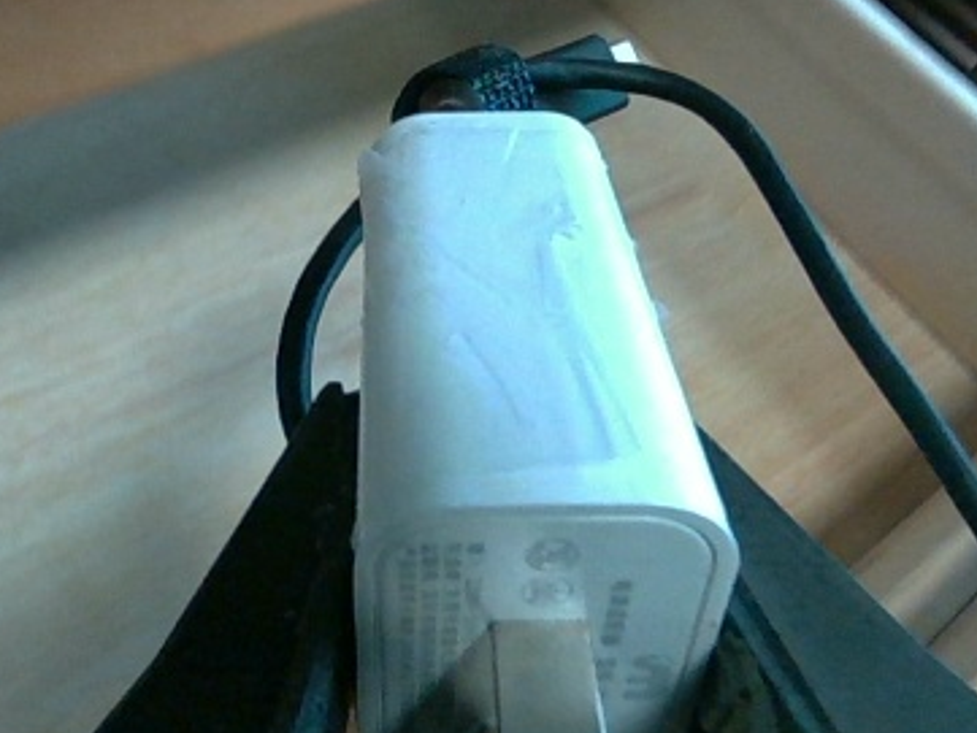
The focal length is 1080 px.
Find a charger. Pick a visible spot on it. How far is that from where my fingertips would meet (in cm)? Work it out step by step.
Where the fingertips would meet: pixel (479, 415), depth ≈ 10.2 cm
Charger: pixel (548, 553), depth ≈ 6.8 cm
Ahead = object depth − fingertip depth = 6.8 − 10.2 = -3.4 cm
Right of the fingertips ≈ 0.1 cm
Down from the fingertips ≈ 0.3 cm
Straight-line distance = √(ahead² + right² + down²) = √((-3.4)² + 0.1² + 0.3²) = 3.4 cm
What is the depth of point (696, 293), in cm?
33.2
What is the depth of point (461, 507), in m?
0.07
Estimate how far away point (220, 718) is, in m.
0.06
